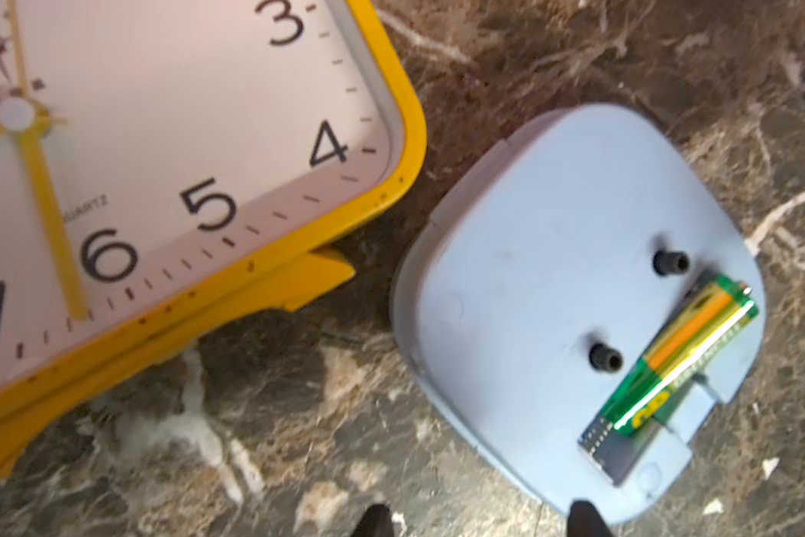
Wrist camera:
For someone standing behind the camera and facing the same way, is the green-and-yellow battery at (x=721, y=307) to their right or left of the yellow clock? Right.
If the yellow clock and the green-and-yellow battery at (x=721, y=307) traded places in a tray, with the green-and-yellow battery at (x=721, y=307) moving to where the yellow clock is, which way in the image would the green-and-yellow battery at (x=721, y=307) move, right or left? Left.
